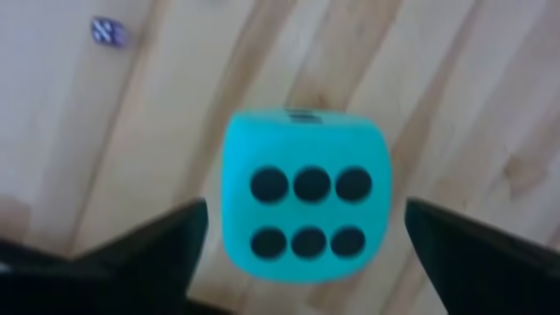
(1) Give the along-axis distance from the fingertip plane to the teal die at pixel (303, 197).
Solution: 17 mm.
